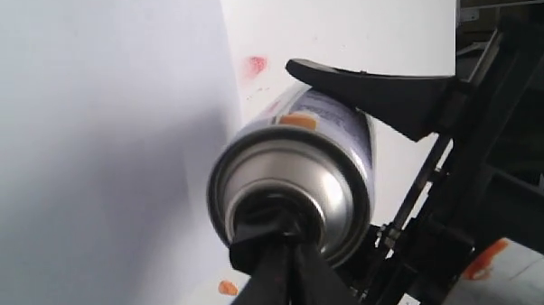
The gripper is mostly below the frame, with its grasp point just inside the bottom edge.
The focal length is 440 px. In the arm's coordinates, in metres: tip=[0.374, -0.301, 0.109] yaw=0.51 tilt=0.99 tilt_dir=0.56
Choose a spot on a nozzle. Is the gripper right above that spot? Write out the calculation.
Nozzle: pixel (269, 221)
Where the gripper would land: (30, 198)
Error right in the image: about 0.003 m
Error up in the image: about 0.018 m (measured parallel to the ground, though from here the point appears below the landing spot)
Image right, in the arm's axes = (cos(yaw), sin(yaw)) = (cos(0.51), sin(0.51)) = (0.873, 0.488)
Image up, in the arm's axes = (-sin(yaw), cos(yaw)) = (-0.488, 0.873)
Move = error right * image right + error up * image up = 0.003 * (0.873, 0.488) + 0.018 * (-0.488, 0.873) = (-0.006, 0.017) m
Goal = tip + move = (0.374, -0.301) + (-0.006, 0.017) = (0.368, -0.284) m
Distance to move = sqrt((-0.006)^2 + 0.017^2) = 0.018 m
Lined up (within 0.02 m)? 0.018 < 0.02, so yes
